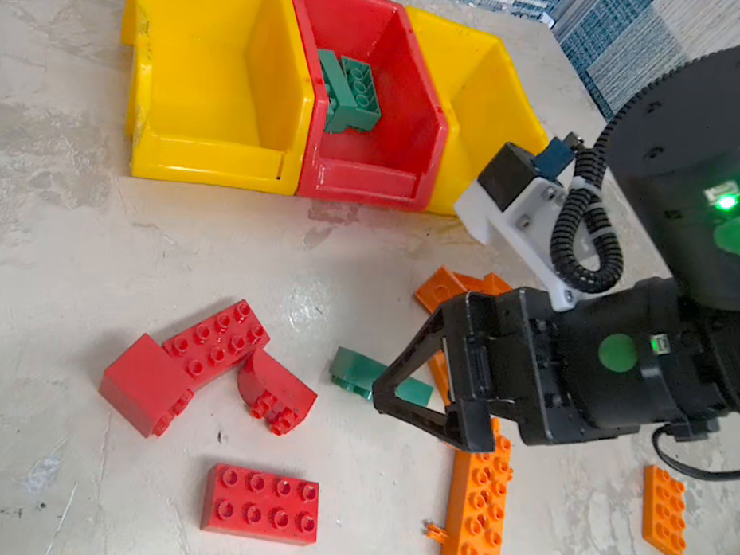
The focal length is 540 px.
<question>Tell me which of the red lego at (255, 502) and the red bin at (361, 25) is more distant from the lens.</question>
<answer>The red bin.</answer>
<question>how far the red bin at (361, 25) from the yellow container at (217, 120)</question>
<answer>16.6 cm.</answer>
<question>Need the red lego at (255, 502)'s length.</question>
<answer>6.4 cm.</answer>
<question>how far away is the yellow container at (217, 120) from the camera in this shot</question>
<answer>43.9 cm.</answer>
